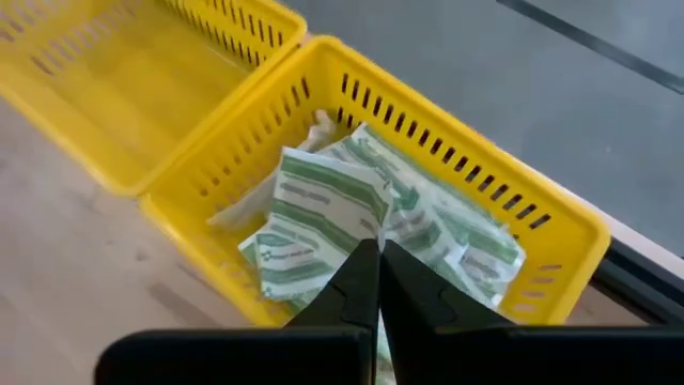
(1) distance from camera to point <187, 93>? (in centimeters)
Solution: 21.8
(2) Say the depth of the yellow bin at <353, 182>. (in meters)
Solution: 0.152
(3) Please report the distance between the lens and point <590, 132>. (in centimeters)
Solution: 113.7
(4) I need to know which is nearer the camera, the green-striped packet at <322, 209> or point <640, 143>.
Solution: green-striped packet at <322, 209>
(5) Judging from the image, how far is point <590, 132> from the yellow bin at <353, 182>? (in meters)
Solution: 1.288
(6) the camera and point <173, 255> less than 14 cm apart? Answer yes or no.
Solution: no
